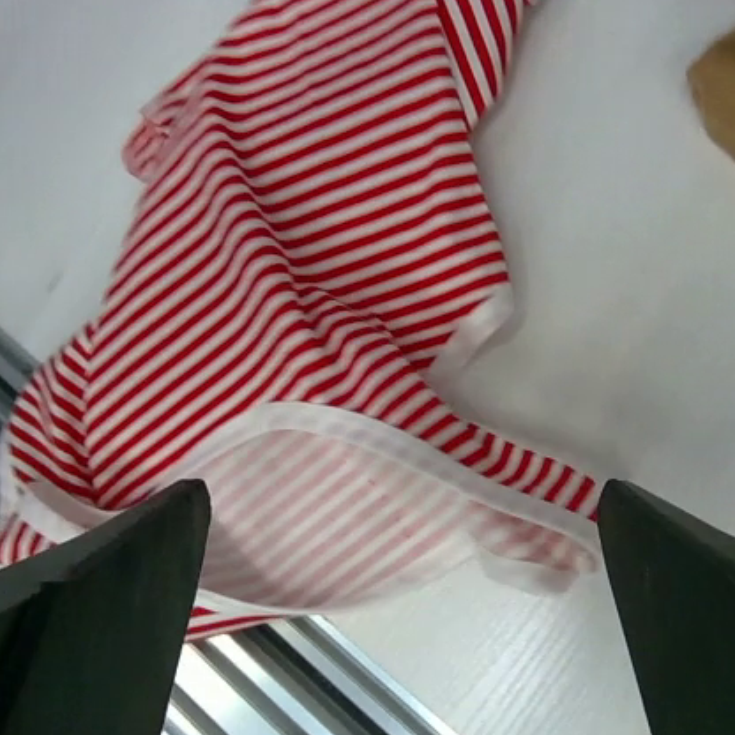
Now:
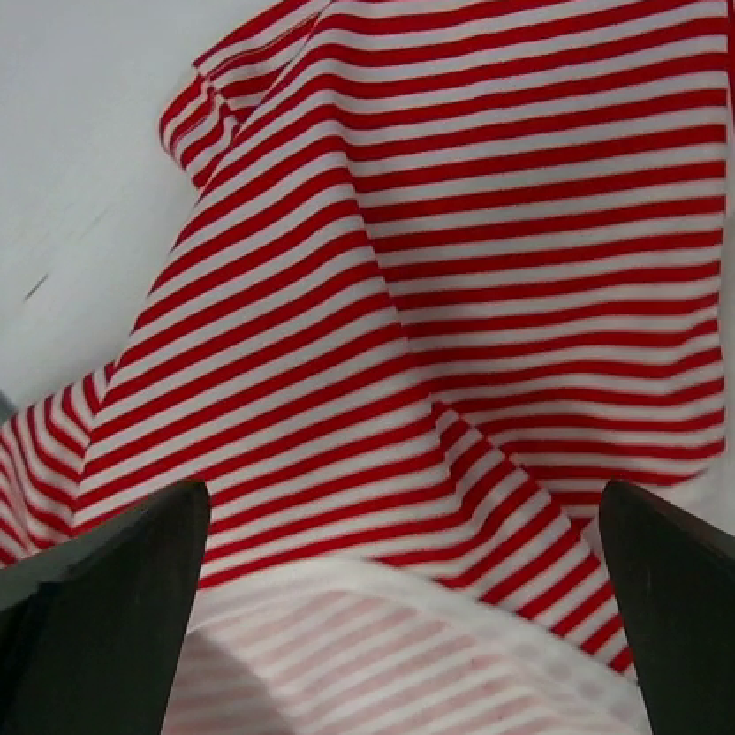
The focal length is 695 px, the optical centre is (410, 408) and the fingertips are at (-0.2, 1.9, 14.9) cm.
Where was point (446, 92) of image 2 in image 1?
[287, 90]
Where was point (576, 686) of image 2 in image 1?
[436, 473]
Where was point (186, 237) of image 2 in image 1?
[138, 226]
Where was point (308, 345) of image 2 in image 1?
[221, 277]
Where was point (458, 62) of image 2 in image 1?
[292, 71]
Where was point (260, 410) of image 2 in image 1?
[199, 331]
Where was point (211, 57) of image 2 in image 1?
[151, 106]
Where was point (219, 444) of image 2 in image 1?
[175, 363]
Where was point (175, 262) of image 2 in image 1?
[131, 246]
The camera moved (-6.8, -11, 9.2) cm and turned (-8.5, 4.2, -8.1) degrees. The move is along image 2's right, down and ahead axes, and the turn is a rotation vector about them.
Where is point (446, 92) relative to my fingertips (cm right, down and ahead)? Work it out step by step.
Match in image 1: (287, 90)
Lens distortion: small
Without the rotation = (287, 90) rotated by (8.5, -4.2, 8.1) degrees = (279, -70)
Parallax in x = 279 - 446 = -167 px
Pixels from centre = 279 - 410 = -131 px
Depth = (focal length * move right - pixels from centre * move ahead) / parallax = (695 * (-6.8) - (-131) * 9.2) / (-167) = (-4726 - (-1205.2)) / (-167) = -3520.8 / (-167) = 21.1 cm
Right of the camera = (x - centre x) * depth / focal length = (446 - 410) * 21.1 / 695 = 1.1 cm
Down from the camera = (y - centre y) * depth / focal length = (92 - 408) * 21.1 / 695 = -9.6 cm
From the fingertips = (right, down, depth) - fingertips = (1.1, -9.6, 21.1) - (-0.2, 1.9, 14.9) = (1.3, -11.5, 6.2) cm
Between the fingers? no
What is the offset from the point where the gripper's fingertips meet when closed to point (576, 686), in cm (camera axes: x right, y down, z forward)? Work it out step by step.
Match in image 1: (436, 473)
Lens distortion: small
Without the rotation = (436, 473) rotated by (8.5, -4.2, 8.1) degrees = (383, 369)
Parallax in y = 369 - 686 = -317 px
Pixels from centre = 369 - 408 = -39 px
Depth = (focal length * move down - pixels from centre * move ahead) / parallax = (695 * (-11) - (-39) * 9.2) / (-317) = (-7645 - (-358.8)) / (-317) = -7286.2 / (-317) = 23.0 cm
Right of the camera = (x - centre x) * depth / focal length = (576 - 410) * 23.0 / 695 = 5.5 cm
Down from the camera = (y - centre y) * depth / focal length = (686 - 408) * 23.0 / 695 = 9.2 cm
From the fingertips = (right, down, depth) - fingertips = (5.5, 9.2, 23.0) - (-0.2, 1.9, 14.9) = (5.7, 7.3, 8.1) cm
Between the fingers? no
